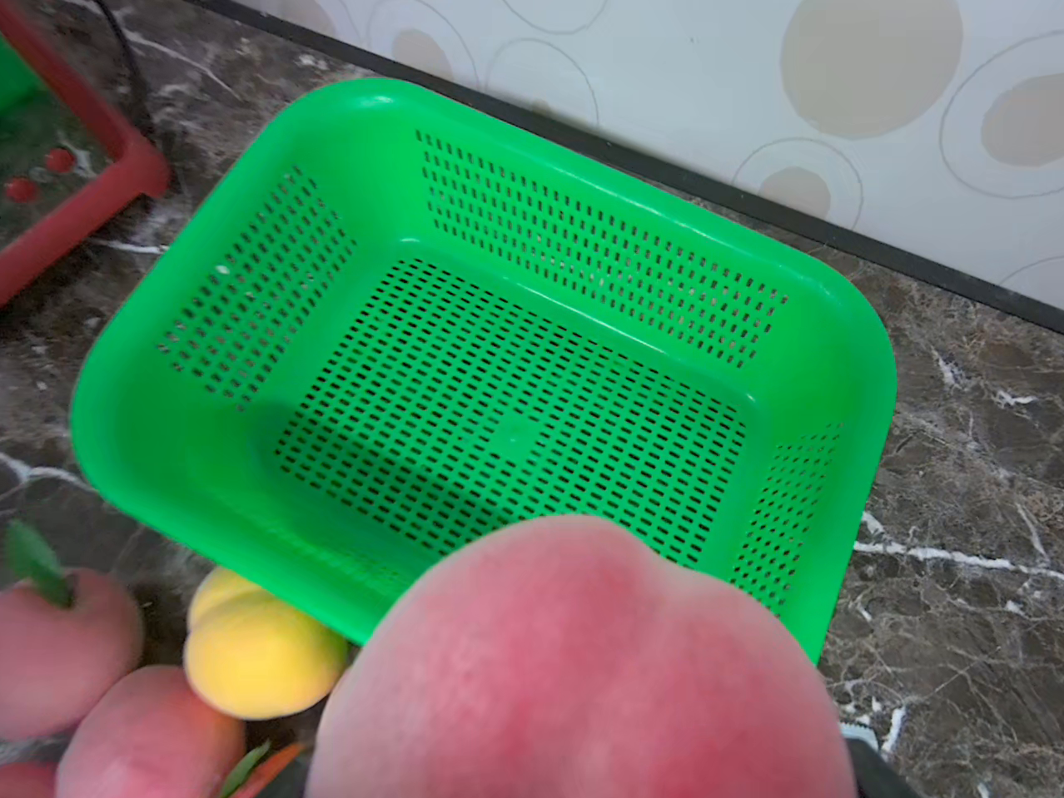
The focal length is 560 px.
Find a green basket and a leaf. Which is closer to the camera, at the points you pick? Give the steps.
Green basket: at (439, 336), depth ≈ 38.7 cm
Leaf: at (33, 562), depth ≈ 28.4 cm
Comparison: 28.4 < 38.7
Answer: leaf
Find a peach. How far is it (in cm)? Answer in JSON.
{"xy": [583, 773], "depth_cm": 6.2}
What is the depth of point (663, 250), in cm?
33.0
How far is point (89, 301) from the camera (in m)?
0.395
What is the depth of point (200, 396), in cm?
31.0
